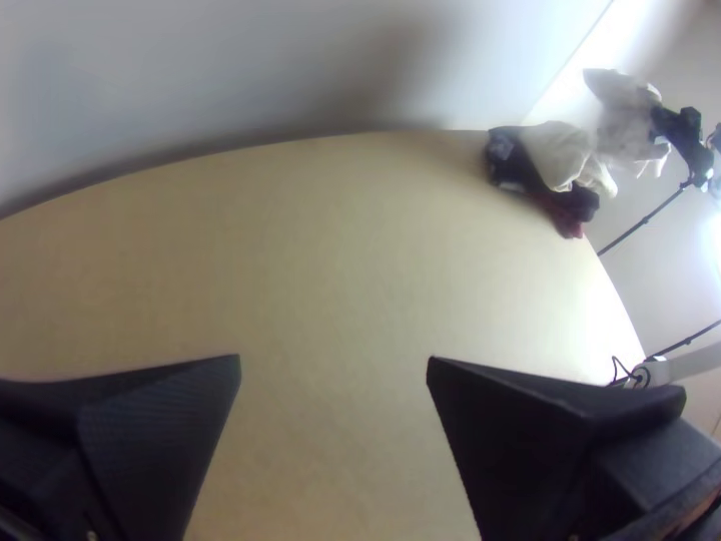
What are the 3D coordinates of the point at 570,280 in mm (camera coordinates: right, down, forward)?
(446, 18, 636)

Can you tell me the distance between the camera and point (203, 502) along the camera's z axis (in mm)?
270

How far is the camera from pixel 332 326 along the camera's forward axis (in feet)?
1.363

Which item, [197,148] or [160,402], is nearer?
[160,402]

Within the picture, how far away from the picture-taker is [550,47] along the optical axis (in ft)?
2.463

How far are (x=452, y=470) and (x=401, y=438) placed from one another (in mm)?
87

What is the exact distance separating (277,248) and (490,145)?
1.746ft

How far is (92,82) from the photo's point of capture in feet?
1.123

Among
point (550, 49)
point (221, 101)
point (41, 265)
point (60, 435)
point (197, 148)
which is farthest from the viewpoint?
point (550, 49)

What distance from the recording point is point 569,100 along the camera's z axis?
1068mm

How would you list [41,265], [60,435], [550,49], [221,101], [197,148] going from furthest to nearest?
[550,49] → [197,148] → [221,101] → [41,265] → [60,435]

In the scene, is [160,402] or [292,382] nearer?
[160,402]

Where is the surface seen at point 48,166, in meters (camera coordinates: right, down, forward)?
(-0.537, -0.188, 0.396)

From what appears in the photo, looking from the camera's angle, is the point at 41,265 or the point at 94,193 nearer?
the point at 41,265

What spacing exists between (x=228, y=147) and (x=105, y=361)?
0.481m

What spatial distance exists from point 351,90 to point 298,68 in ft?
0.472

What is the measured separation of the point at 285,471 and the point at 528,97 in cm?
120.0

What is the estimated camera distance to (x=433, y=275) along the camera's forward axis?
1.662 feet

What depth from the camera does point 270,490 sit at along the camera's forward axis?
0.302 metres

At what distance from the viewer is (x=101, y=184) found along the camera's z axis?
39.0 cm

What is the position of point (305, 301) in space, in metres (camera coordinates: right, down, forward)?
(-0.067, 0.037, 0.419)

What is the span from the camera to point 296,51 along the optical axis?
1.667 ft

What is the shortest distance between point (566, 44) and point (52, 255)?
132.5 cm
